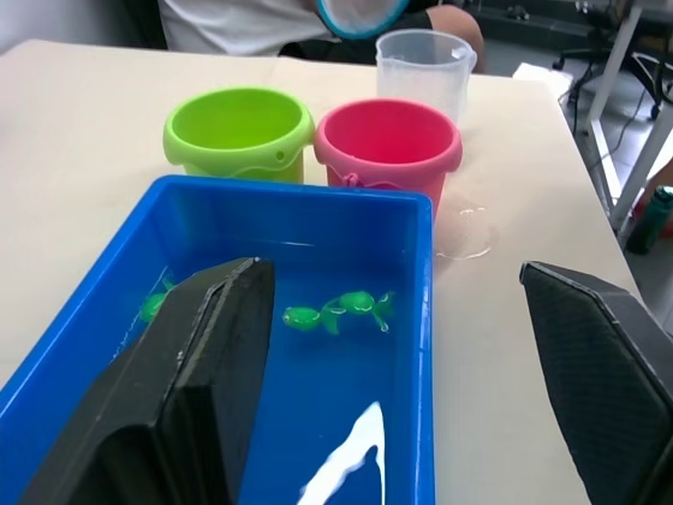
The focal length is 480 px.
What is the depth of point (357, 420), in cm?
27.0
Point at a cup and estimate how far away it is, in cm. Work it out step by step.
Position in the image: (423, 70)
Endpoints: (376, 52), (466, 83)
Span in the image = sqrt((466 - 376)^2 + (83 - 52)^2) = 95 px
Real span: about 10.1 cm
Distance from the camera = focal length * real span / span in the image = 480 * 10.1 / 95 = 51.0 cm
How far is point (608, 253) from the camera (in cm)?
42.3
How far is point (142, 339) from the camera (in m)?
0.062
